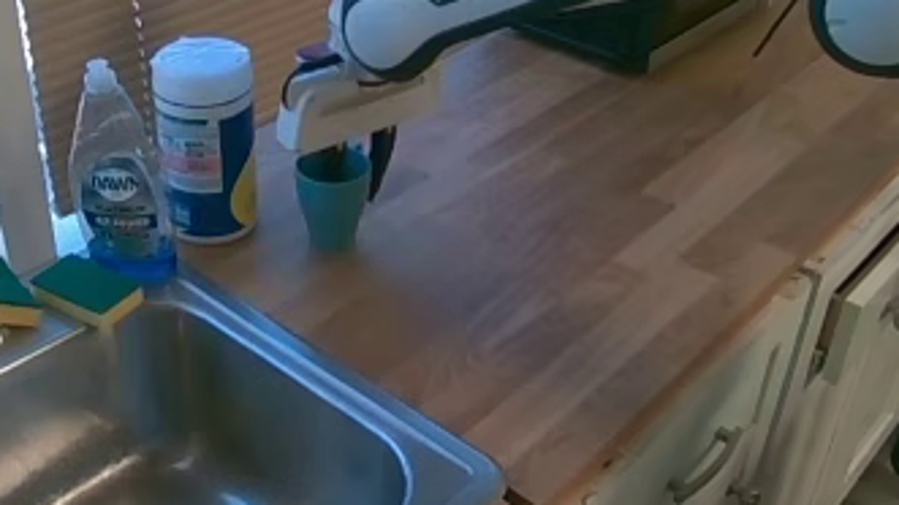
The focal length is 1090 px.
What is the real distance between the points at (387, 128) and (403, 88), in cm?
5.0
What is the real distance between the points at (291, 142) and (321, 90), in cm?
6.0
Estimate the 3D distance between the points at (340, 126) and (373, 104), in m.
0.043
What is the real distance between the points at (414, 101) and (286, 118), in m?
0.156
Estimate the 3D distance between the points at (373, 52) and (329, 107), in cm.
16.6
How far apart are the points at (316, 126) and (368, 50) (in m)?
0.170
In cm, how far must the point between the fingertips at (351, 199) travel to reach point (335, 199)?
4.0
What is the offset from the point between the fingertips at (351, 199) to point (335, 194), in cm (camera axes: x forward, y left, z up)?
-3.9, 2.0, 0.7
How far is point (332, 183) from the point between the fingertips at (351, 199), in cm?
5.6
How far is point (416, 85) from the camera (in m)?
1.153
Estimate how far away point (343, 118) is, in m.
1.110
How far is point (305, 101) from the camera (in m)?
1.068
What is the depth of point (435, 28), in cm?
90.3
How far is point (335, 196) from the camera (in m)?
1.172
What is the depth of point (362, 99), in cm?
111.7
